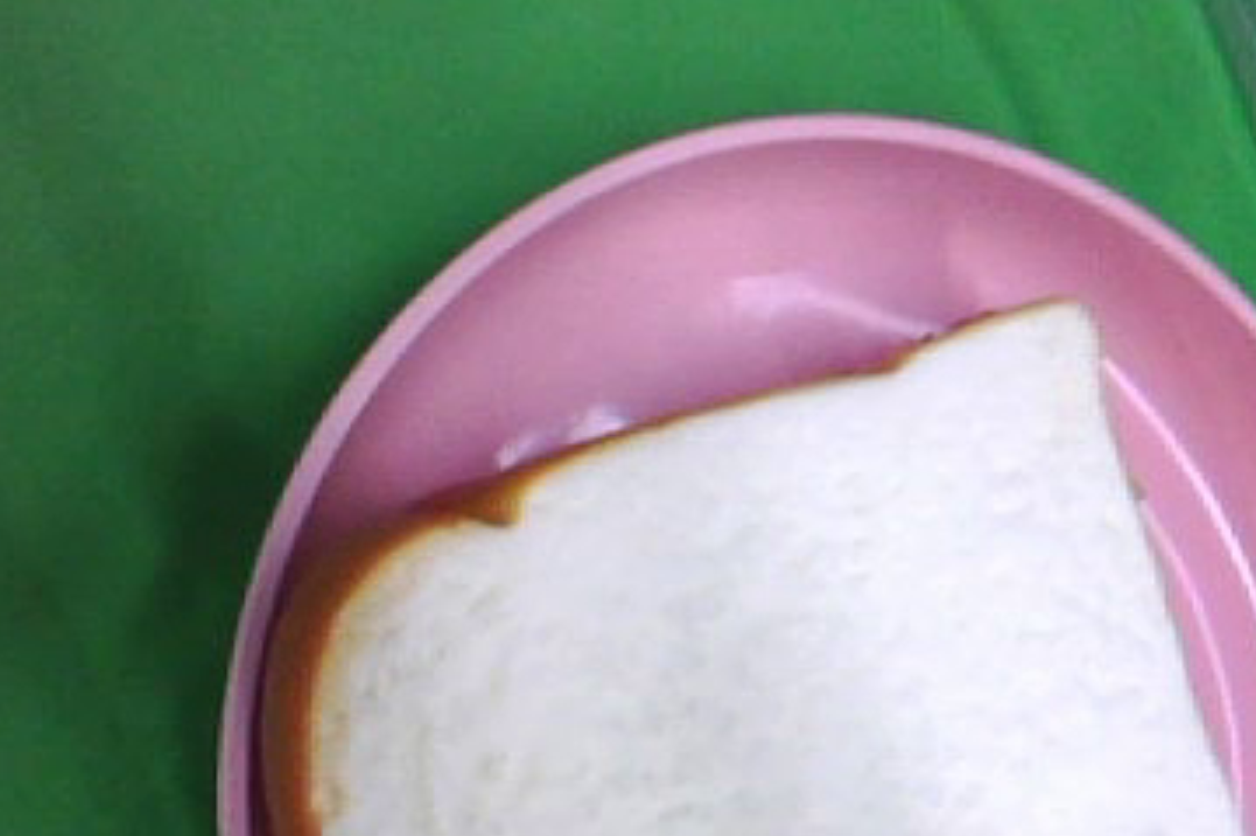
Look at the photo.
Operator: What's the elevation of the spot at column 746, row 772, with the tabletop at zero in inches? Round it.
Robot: It's 2 inches up.
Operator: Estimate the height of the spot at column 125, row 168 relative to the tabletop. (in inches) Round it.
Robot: It's 0 inches up.
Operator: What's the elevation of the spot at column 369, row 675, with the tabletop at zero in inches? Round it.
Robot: It's 2 inches up.
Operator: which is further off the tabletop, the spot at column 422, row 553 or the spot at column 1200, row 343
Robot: The spot at column 422, row 553 is higher.
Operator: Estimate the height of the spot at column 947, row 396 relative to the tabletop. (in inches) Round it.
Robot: It's 2 inches up.
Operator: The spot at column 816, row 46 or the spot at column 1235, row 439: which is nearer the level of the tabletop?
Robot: The spot at column 816, row 46 is lower.
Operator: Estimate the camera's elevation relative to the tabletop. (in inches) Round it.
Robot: The camera is at 10 inches.
